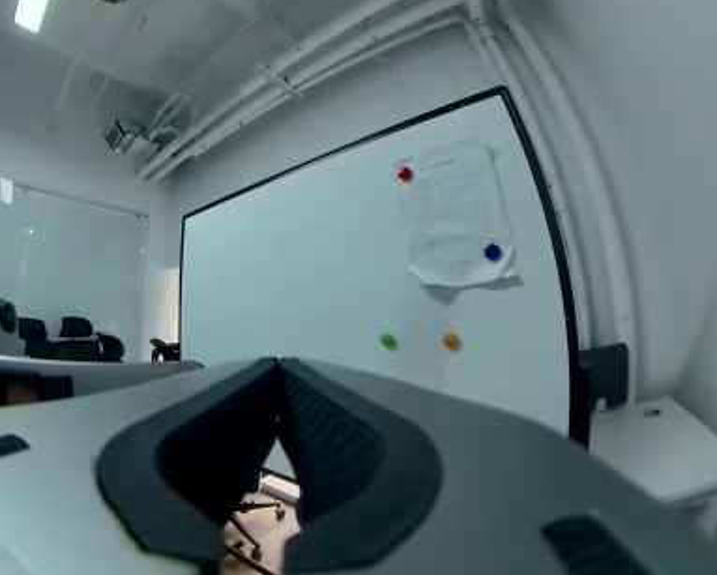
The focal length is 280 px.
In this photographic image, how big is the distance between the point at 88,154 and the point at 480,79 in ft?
11.081

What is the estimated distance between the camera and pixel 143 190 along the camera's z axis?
91.82 inches

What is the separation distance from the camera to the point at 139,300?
2.317 metres

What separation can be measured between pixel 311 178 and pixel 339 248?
0.215m

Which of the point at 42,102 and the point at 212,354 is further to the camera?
the point at 42,102

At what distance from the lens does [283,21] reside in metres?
1.589

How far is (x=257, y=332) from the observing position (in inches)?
30.64

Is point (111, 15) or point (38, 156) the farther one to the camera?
point (38, 156)

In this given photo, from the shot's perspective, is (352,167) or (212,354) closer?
(352,167)

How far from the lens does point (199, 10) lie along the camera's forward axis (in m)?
1.332

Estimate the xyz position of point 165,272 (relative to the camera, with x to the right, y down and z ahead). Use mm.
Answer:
(-2045, -91, 2587)

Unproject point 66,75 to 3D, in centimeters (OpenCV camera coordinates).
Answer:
(-285.2, -207.2, 132.8)

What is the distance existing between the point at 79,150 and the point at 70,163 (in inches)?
7.20

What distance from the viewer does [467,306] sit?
561mm

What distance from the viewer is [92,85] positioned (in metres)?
1.613

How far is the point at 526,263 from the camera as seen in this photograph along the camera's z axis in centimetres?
51.5

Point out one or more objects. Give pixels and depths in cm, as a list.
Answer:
- red magnet (403, 175): 61.3 cm

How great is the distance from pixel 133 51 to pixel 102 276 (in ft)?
7.286
